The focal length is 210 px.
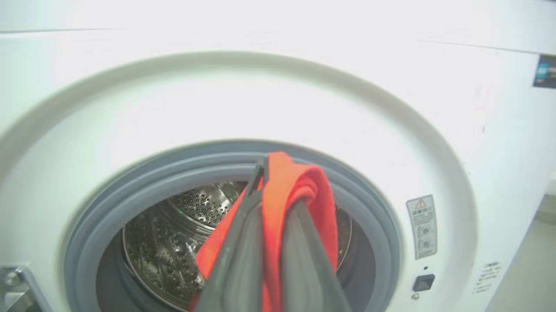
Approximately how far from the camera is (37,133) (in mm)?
139

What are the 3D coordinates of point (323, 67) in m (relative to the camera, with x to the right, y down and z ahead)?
(0.031, -0.054, 0.140)

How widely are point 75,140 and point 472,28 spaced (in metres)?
0.290

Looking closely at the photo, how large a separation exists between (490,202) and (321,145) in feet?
0.571

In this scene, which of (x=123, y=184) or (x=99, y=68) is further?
(x=123, y=184)

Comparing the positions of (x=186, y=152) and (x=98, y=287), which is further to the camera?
(x=98, y=287)

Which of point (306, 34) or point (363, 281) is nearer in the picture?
point (306, 34)

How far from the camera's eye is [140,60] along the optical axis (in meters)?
0.126

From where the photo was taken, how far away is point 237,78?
14.5 cm

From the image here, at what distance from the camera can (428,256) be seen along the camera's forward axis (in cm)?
23.1

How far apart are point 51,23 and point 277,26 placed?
12.8 centimetres

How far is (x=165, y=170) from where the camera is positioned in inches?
6.31

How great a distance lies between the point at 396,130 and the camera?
0.558ft

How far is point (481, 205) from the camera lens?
191 millimetres

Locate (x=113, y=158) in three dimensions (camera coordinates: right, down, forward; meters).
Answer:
(-0.120, 0.006, 0.155)

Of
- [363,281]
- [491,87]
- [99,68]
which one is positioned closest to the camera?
[99,68]

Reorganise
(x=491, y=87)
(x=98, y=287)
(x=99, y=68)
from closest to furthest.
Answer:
(x=99, y=68) → (x=491, y=87) → (x=98, y=287)

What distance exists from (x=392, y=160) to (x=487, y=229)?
0.131m

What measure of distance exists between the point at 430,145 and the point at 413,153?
14 mm

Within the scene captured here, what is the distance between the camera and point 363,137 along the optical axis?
17.2cm

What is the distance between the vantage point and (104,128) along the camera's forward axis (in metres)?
0.147

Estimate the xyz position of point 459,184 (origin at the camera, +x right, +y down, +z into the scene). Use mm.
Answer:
(165, 31, 187)

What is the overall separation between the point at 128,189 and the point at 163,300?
0.257 m
